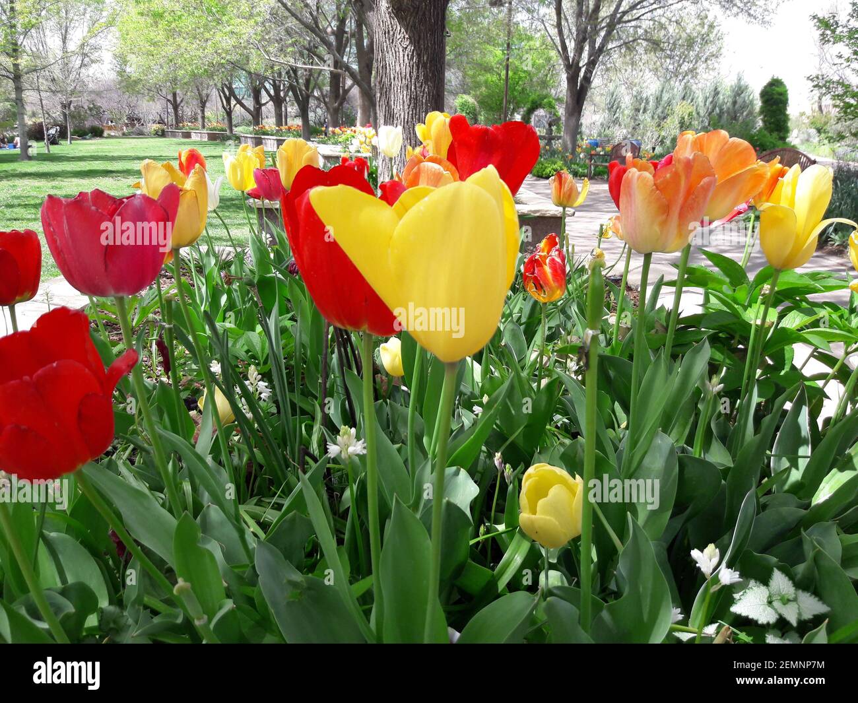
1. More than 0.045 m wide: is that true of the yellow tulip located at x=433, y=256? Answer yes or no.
Yes
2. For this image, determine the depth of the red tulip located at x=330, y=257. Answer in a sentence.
The distance from the camera to the red tulip located at x=330, y=257 comes out to 0.43 m.
